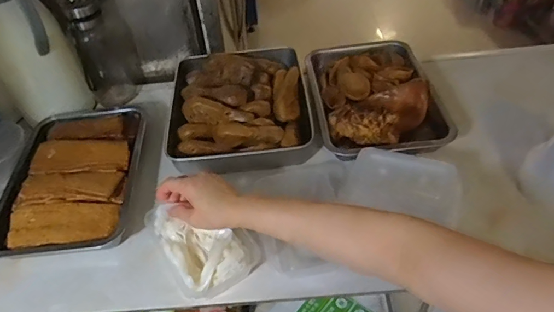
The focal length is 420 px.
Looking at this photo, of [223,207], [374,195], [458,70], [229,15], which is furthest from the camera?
[229,15]

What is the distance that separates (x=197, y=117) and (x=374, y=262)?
432 millimetres

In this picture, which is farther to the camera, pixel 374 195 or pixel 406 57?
pixel 406 57

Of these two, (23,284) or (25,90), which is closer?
(23,284)

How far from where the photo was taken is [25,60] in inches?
28.22

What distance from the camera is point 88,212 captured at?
1.974ft

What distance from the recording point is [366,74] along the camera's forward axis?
81.7 centimetres

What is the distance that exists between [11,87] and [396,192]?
69.5cm

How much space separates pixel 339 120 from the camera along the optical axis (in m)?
0.713

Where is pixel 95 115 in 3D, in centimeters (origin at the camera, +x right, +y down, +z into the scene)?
(-33.1, -7.4, 75.4)

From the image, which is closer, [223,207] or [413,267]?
[413,267]

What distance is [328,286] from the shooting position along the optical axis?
0.546 m

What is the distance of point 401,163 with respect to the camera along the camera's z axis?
59.5cm

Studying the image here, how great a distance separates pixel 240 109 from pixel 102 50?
11.39 inches

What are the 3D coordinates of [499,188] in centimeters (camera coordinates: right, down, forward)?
(33.1, 4.9, 63.6)

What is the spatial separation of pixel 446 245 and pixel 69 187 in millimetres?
516

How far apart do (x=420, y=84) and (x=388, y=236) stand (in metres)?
0.425

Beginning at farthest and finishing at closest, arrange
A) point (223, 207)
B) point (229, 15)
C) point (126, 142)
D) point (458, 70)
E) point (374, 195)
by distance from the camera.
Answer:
point (229, 15)
point (458, 70)
point (126, 142)
point (374, 195)
point (223, 207)

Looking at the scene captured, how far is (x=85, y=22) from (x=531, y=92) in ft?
2.629

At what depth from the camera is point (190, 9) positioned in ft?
2.636

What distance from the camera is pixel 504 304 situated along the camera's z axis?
11.69 inches

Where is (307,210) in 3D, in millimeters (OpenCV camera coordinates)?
(33, 60, 460)

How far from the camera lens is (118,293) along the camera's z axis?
0.574 meters
